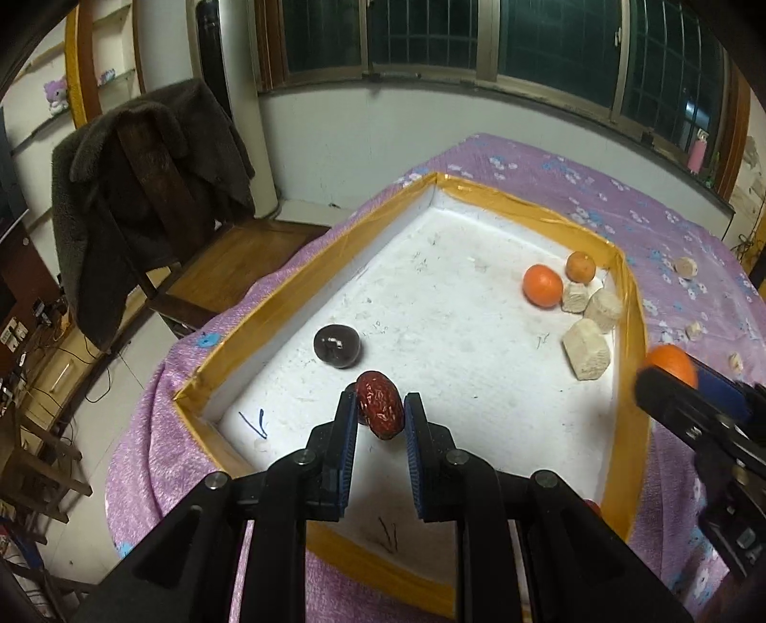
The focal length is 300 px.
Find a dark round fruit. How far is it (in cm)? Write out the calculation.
Position in the image: (336, 342)
Edge pixels: (313, 346), (360, 346)
Apparent size = 360 - 313 = 47 px
Physical size ~ 2.7 cm
Distance from the camera = focal length * physical size / apparent size = 300 * 2.7 / 47 = 17.2 cm
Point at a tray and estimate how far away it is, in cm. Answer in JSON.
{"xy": [426, 275], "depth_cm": 22.8}
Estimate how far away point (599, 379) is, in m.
0.17
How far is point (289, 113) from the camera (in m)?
1.38
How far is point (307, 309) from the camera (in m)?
0.19
